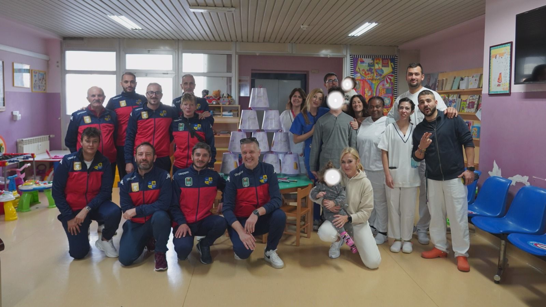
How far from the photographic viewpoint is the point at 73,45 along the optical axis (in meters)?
8.52

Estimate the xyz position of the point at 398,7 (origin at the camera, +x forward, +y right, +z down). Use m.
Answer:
(5.77, 1.85, -2.15)

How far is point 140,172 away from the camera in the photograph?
360cm

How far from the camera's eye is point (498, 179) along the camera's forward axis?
4047 mm

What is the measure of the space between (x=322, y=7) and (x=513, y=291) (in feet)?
14.4

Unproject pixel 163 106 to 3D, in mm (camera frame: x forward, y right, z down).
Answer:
(4215, -1180, -505)

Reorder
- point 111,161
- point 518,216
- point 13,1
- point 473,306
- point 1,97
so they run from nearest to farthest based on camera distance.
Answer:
point 473,306 < point 518,216 < point 111,161 < point 13,1 < point 1,97

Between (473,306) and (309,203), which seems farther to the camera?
(309,203)

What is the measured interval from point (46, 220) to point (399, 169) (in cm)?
441

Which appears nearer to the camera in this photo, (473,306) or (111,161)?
(473,306)

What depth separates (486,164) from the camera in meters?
4.60

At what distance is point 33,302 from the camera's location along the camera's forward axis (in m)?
2.88

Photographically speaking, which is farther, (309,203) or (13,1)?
(13,1)

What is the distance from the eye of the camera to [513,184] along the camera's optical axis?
4094 millimetres

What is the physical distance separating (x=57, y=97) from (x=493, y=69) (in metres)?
8.39

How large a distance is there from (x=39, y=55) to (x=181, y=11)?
3933 millimetres

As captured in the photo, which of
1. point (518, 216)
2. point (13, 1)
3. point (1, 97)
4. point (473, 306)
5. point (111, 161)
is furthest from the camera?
point (1, 97)

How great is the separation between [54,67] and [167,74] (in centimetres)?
241

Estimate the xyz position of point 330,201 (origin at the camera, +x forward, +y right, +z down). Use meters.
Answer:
(3.62, 0.53, 0.44)

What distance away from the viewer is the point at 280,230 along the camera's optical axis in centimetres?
362

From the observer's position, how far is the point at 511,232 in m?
3.28

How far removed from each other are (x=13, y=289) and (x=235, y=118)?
5975 millimetres

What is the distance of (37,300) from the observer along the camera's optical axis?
9.56ft
